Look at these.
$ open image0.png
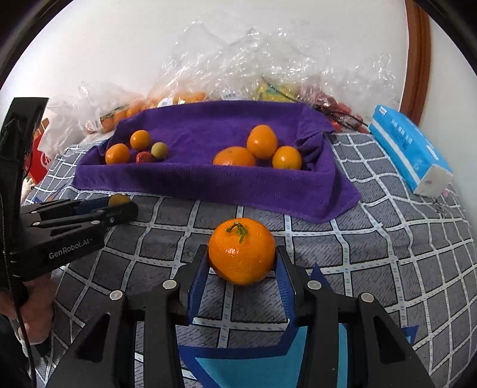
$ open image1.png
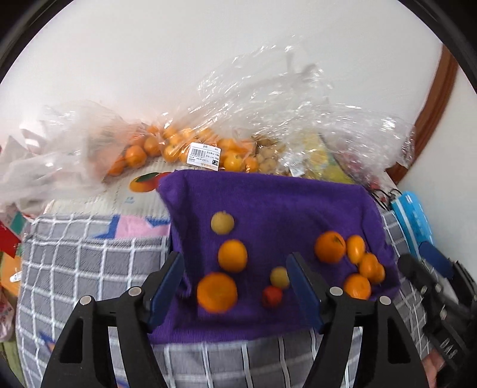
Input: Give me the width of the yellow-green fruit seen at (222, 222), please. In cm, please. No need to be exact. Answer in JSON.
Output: {"answer_cm": 3}
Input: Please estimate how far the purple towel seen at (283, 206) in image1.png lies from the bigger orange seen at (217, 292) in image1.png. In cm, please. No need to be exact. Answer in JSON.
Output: {"answer_cm": 17}
